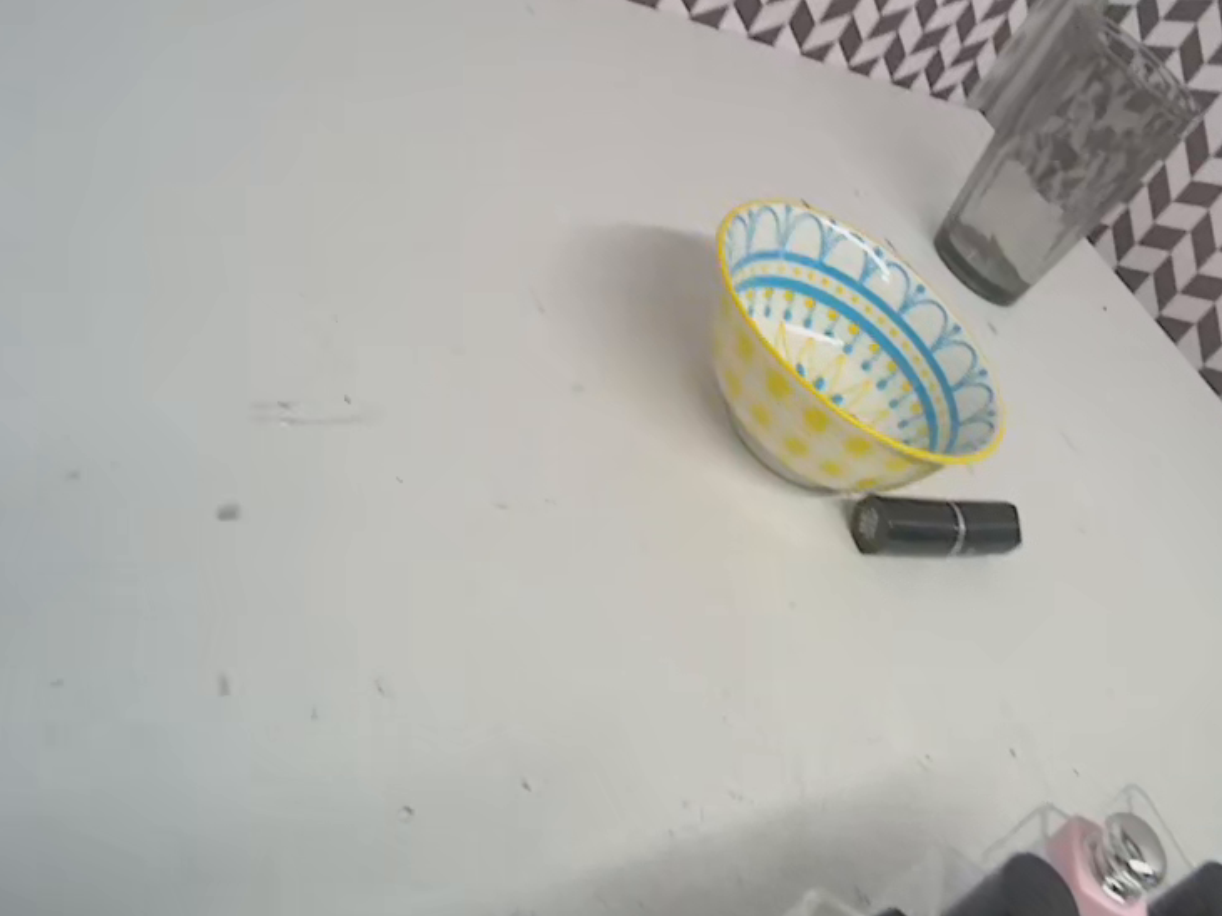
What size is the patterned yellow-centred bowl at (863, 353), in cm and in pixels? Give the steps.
Real span: about 11.2 cm
Edges: (794, 203), (891, 488)
Apparent span = sqrt((891 - 794)^2 + (488 - 203)^2) = 301 px
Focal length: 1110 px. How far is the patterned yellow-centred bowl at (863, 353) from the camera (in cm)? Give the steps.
Distance = focal length * real span / apparent span = 1110 * 11.2 / 301 = 41.3 cm
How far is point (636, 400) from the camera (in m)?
0.39
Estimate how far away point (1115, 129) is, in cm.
56.3
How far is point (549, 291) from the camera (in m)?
0.41
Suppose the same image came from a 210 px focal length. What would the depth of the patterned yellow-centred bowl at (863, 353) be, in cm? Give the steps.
Distance = focal length * real span / apparent span = 210 * 11.2 / 301 = 7.8 cm
